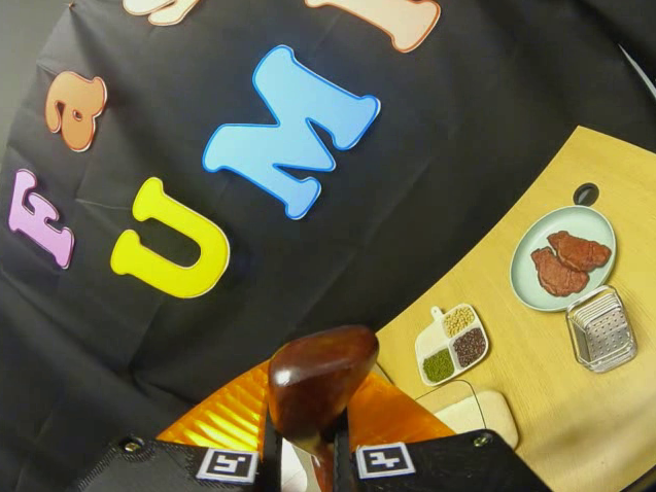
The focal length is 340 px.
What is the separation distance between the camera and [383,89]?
25.55 inches

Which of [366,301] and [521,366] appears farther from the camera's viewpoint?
[366,301]

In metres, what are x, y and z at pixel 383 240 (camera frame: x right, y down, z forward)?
(0.136, -0.014, 0.798)

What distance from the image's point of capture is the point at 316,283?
0.840 m

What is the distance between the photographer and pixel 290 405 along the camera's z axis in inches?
3.30

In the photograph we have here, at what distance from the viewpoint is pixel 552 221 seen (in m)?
0.513

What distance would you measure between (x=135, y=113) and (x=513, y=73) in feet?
3.016

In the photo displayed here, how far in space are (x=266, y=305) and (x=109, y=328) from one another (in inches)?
21.82

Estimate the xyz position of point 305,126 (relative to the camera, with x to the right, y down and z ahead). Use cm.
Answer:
(-4.8, -30.0, 68.7)

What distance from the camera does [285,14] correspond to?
1.866ft

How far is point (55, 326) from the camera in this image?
0.840 meters

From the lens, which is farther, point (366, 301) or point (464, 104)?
point (366, 301)

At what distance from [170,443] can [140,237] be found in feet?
2.717

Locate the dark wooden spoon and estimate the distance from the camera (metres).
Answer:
(320, 379), 0.080 metres

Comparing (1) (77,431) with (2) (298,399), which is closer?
(2) (298,399)

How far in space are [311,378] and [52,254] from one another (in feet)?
3.611

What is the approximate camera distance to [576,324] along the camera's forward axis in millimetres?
366

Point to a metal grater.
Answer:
[600,327]

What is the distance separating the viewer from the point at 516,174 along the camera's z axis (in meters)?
0.711
